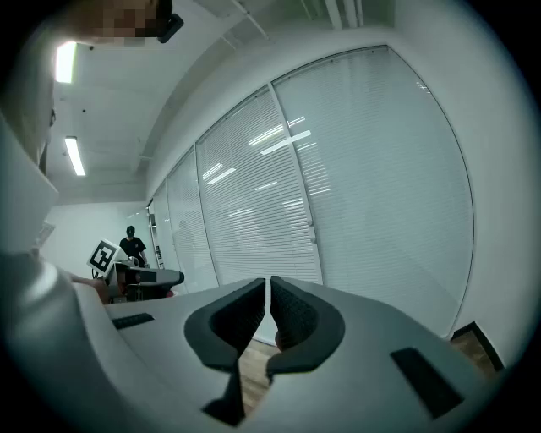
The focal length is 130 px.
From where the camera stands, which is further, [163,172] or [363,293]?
[163,172]

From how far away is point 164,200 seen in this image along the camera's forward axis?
2.17 metres

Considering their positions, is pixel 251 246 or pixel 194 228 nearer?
pixel 251 246

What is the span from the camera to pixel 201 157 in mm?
1427

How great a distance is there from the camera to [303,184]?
2.730 feet

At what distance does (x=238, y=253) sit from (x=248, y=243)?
0.18 m

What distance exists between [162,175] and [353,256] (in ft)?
10.67

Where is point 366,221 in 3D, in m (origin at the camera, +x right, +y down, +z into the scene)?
(0.587, 0.037, 0.663)

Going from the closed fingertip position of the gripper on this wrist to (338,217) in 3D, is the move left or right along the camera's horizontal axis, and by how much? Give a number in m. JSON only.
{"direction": "right", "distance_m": 0.443}

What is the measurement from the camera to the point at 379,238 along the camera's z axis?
625mm

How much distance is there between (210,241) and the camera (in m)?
1.41

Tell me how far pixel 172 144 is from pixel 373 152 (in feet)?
9.63

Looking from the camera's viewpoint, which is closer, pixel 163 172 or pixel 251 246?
pixel 251 246

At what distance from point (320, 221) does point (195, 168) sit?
1.62 m

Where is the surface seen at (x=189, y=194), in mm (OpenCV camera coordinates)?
(-1102, -290, 1591)

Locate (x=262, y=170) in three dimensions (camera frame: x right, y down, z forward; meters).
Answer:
(-0.056, -0.364, 1.005)

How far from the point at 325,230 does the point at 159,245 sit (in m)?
3.69

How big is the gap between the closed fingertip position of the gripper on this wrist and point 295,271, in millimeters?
918

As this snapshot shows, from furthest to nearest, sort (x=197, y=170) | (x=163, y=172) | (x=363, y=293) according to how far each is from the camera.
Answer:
1. (x=163, y=172)
2. (x=197, y=170)
3. (x=363, y=293)

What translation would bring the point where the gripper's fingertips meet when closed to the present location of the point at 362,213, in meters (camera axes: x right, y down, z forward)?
(0.568, -0.062, 0.566)

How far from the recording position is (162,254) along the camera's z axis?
250.9cm

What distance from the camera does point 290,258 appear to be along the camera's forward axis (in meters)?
0.93

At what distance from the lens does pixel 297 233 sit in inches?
35.20

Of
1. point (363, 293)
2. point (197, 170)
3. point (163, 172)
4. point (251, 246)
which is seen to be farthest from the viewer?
point (163, 172)

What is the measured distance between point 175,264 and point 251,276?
1987 mm

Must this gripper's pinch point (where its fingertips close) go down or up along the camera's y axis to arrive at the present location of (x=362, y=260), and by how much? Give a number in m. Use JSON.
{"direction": "down", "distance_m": 0.238}

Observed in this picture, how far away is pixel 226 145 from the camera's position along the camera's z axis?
1203 mm
